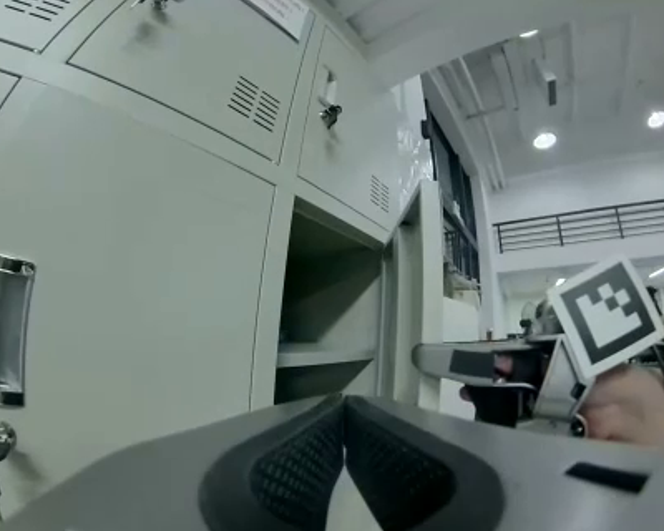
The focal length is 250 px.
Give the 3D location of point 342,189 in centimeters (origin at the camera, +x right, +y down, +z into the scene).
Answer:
(1.7, -12.5, 40.6)

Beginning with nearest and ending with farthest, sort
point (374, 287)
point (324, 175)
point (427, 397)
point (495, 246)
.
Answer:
point (427, 397) → point (324, 175) → point (374, 287) → point (495, 246)

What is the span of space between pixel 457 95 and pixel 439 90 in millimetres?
619

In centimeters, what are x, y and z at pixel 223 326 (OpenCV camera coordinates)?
(-10.8, 6.0, 23.5)

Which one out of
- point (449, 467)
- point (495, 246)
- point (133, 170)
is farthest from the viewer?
point (495, 246)

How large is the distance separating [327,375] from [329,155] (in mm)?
493

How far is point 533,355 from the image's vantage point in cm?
14.6

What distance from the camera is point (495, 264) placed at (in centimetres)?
542.5

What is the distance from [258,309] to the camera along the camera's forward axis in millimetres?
268

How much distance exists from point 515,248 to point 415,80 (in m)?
4.89

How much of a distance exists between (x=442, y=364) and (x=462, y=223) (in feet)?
14.03

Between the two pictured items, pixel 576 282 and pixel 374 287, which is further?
pixel 374 287

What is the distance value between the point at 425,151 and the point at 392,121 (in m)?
0.44

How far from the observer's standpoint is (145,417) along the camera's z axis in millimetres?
166

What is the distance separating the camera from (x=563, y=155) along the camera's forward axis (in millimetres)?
4367

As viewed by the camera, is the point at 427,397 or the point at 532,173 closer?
the point at 427,397

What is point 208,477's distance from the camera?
4.8cm

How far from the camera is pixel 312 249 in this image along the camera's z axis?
0.57 metres

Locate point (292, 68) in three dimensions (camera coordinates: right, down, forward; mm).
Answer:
(-65, -319, 348)

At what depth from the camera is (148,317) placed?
0.18 m

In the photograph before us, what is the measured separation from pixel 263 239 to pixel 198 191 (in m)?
0.09

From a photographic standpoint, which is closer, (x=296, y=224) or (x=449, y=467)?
(x=449, y=467)

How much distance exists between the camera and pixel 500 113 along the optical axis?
13.380 ft
